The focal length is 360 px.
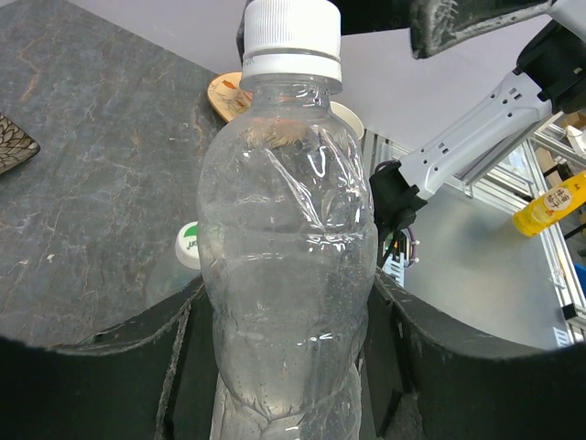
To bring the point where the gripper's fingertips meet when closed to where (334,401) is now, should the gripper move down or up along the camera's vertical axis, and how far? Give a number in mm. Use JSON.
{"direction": "down", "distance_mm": 36}

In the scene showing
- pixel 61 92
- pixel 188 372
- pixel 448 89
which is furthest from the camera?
pixel 448 89

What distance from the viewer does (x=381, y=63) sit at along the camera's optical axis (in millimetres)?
723

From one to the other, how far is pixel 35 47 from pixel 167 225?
16.33 inches

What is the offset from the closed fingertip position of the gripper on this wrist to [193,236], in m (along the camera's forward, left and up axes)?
(0.104, 0.073, 0.008)

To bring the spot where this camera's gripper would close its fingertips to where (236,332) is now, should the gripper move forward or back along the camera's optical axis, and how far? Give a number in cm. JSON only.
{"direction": "back", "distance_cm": 5.1}

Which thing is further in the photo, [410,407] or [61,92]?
[61,92]

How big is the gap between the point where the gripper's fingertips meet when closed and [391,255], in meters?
0.518

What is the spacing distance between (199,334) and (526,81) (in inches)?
19.65

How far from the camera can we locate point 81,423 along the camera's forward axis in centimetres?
4.9

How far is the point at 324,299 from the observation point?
9.6 cm

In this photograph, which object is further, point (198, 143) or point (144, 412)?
point (198, 143)

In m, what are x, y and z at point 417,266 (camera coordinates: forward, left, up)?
(0.648, -0.215, -0.081)

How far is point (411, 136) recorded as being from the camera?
2.736ft

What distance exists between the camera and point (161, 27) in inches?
29.57

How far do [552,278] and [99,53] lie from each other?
103.5 cm

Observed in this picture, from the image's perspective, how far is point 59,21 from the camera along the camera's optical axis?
2.180 feet

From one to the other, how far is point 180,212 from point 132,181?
0.085 m

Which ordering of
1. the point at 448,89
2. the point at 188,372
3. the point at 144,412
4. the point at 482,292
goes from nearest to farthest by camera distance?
the point at 144,412 < the point at 188,372 < the point at 482,292 < the point at 448,89

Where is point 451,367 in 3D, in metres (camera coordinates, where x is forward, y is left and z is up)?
(0.057, -0.025, -0.023)

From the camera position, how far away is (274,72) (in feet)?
0.319

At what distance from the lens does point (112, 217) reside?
48.4 centimetres

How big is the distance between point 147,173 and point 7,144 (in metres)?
0.176

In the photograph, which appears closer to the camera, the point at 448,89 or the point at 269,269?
the point at 269,269

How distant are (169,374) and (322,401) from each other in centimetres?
5.1

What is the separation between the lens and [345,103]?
2.637 feet

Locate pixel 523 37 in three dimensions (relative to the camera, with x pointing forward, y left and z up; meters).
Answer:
(0.637, -0.404, 0.331)
